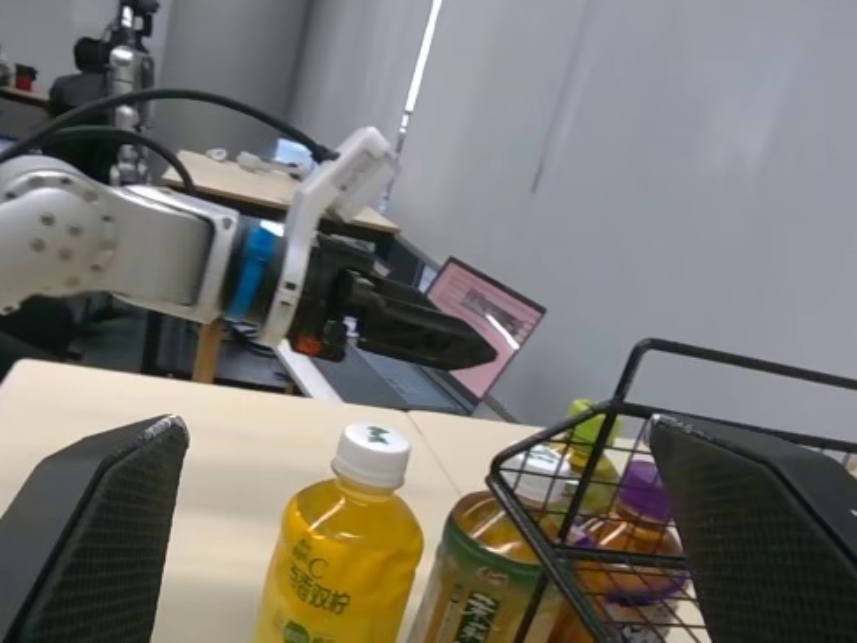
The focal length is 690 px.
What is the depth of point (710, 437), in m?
0.088
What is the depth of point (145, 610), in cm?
8.3
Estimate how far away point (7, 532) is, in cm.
6.5
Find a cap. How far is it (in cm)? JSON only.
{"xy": [372, 457], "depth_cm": 28.5}
